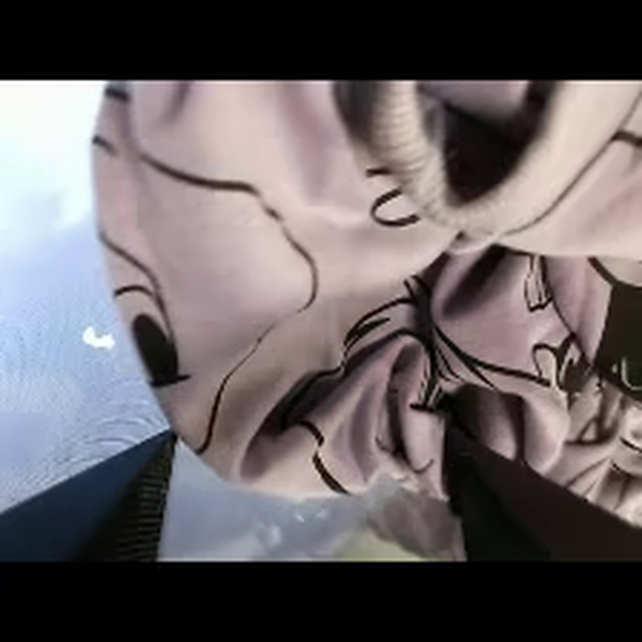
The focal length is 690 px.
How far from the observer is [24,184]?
11.3cm

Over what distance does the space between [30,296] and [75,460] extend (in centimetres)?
3.8

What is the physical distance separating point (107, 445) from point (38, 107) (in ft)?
0.226

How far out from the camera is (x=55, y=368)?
0.130 metres

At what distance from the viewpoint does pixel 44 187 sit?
0.380 feet

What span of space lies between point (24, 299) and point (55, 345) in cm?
1.2

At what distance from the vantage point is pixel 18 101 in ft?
0.355

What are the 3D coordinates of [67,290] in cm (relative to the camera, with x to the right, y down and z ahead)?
(-4.2, -0.8, 12.5)

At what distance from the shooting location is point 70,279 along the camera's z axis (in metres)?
0.125

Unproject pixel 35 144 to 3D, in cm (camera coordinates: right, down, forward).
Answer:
(-4.3, -3.1, 11.2)

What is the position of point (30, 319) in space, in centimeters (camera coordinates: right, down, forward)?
(-4.8, -0.2, 12.2)

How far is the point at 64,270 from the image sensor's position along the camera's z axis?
0.124 meters

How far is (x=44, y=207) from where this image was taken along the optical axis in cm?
11.7

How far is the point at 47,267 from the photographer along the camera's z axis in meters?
0.121

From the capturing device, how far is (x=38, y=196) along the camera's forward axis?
11.6 centimetres
